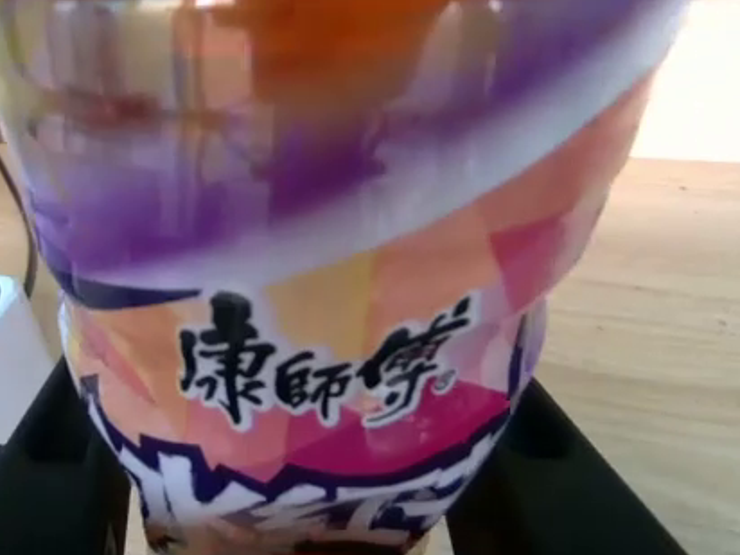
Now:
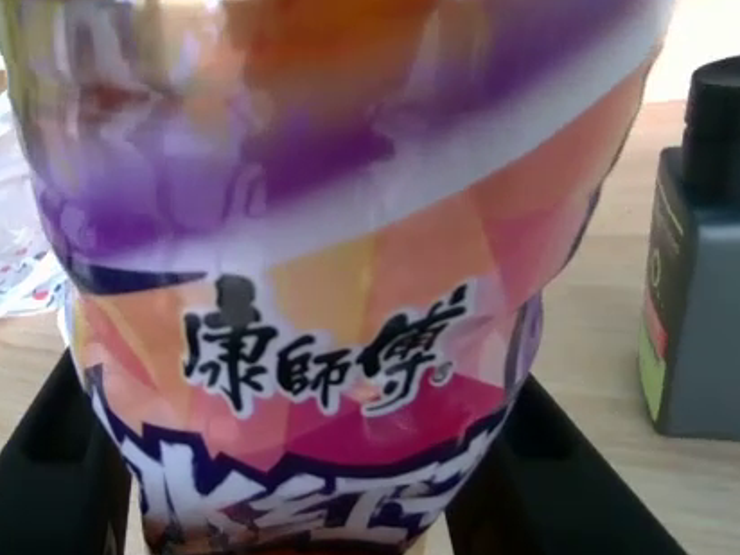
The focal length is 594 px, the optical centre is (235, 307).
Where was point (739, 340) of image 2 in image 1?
out of view
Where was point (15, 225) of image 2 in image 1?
out of view
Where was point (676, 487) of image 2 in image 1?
out of view
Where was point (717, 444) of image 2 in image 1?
out of view
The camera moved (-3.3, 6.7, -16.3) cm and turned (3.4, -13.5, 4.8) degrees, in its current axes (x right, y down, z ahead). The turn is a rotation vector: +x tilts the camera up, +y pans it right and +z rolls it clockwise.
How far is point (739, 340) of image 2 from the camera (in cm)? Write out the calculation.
Same point in image 1: out of view, so can't triangulate
Depth by eye ≈ 19.7 cm
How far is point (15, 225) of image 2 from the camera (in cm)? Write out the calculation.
Same point in image 1: out of view, so can't triangulate
Depth by eye ≈ 66.7 cm
